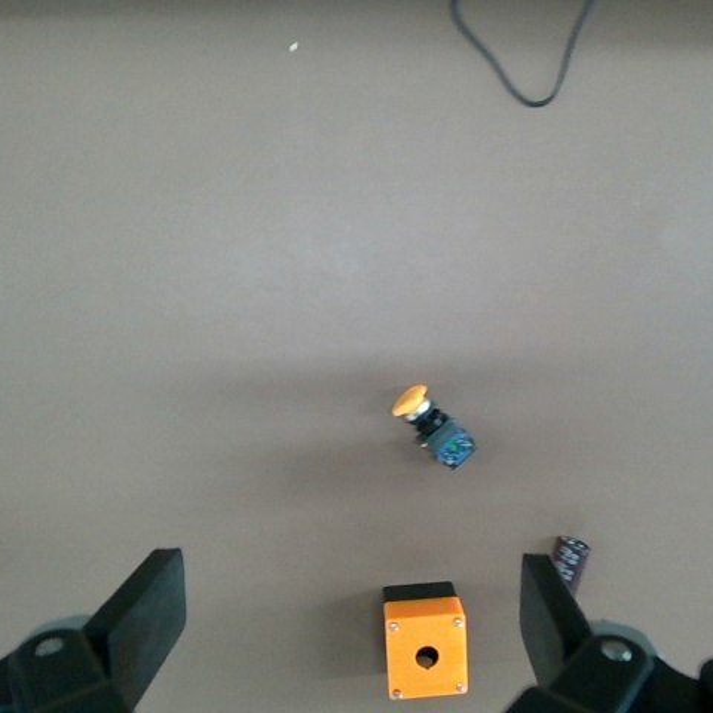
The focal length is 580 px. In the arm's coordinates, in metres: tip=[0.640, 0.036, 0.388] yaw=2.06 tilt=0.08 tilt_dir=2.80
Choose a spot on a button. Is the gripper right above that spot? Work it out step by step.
Button: pixel (432, 425)
Going straight down, the gripper lands at: (356, 396)
Error right in the picture ≈ 0.070 m
Error up in the picture ≈ -0.026 m
Picture right, in the arm's axes = (cos(yaw), sin(yaw)) = (cos(2.06), sin(2.06)) = (-0.470, 0.883)
Picture up, in the arm's axes = (-sin(yaw), cos(yaw)) = (-0.883, -0.470)
Move = error right · picture right + error up · picture up = 0.070 · (-0.470, 0.883) + (-0.026) · (-0.883, -0.470) = (-0.010, 0.074) m
New position = tip + move = (0.640, 0.036) + (-0.010, 0.074) = (0.630, 0.110) m
Length of the move = √((-0.010)² + 0.074²) = 0.075 m
Lined up (within 0.02 m)? 0.075 ≥ 0.02, so no
